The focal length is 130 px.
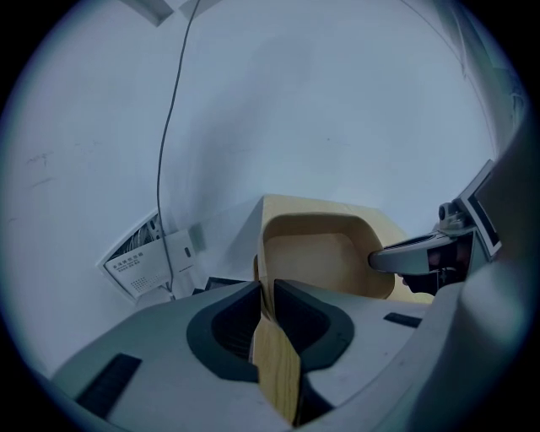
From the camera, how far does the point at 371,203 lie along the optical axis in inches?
20.92

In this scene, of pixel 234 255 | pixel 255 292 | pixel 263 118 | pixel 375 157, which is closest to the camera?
pixel 255 292

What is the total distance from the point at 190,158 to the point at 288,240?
0.493 meters

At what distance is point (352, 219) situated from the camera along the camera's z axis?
162 millimetres

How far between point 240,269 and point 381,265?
73.3 cm

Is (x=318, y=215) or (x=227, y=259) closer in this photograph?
(x=318, y=215)

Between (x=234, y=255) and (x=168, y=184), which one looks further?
(x=234, y=255)

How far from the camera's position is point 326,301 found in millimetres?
65

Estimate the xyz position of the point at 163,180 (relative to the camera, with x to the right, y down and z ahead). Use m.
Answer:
(-0.462, -0.154, 0.449)

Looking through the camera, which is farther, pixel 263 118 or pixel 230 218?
pixel 230 218

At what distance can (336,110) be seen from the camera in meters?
0.348

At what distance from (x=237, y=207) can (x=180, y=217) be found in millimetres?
289

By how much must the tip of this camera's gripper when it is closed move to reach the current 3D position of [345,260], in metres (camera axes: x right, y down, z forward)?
(0.099, 0.009, 0.049)

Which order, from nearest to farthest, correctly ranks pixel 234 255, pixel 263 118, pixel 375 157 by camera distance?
pixel 263 118 < pixel 375 157 < pixel 234 255

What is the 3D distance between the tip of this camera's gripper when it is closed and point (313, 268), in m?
0.064

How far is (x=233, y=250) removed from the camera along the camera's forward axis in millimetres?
653

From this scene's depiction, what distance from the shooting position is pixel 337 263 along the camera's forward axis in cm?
15.7

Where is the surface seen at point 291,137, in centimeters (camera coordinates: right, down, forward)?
(7.7, -27.9, 40.1)

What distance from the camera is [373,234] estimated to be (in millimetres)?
151

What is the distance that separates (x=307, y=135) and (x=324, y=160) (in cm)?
11.4

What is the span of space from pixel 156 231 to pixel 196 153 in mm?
379

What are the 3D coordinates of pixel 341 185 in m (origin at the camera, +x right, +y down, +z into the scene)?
(0.303, -0.132, 0.489)

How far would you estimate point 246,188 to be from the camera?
0.492m

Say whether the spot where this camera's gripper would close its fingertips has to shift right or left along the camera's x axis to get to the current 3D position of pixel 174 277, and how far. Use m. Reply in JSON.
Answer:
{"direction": "left", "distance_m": 0.356}

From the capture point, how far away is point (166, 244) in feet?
1.093

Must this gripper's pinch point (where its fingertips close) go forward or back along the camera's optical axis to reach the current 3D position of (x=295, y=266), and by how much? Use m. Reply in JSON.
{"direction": "forward", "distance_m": 0.037}

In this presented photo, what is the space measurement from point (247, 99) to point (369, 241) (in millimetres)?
510
